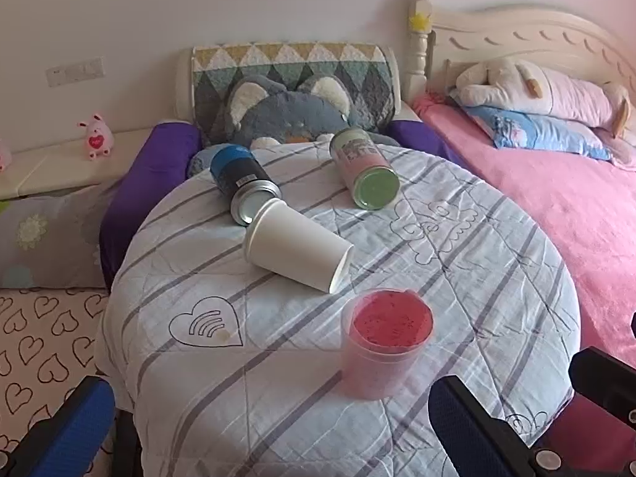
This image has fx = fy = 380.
the green-ended can at pixel 364,166 grasp width (cm): 6.0
the striped cloth at pixel 278,419 range from camera (cm): 27.1
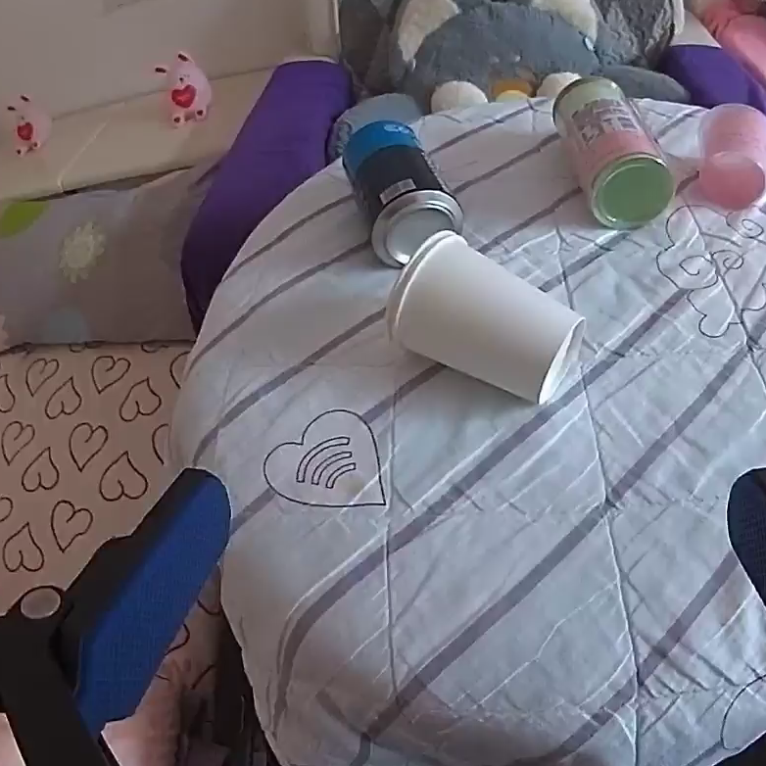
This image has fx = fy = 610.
the blue can at pixel 396,185 range from camera (cm): 38.8
